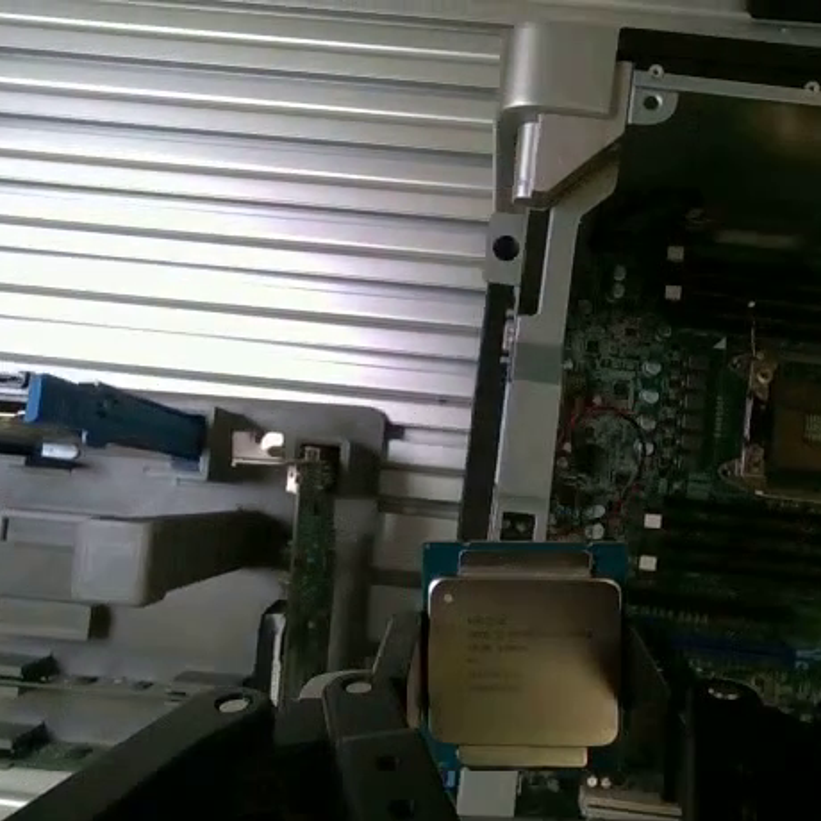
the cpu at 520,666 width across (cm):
3.9
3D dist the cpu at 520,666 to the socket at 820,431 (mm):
283
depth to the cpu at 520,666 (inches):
5.5
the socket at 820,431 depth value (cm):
36.1
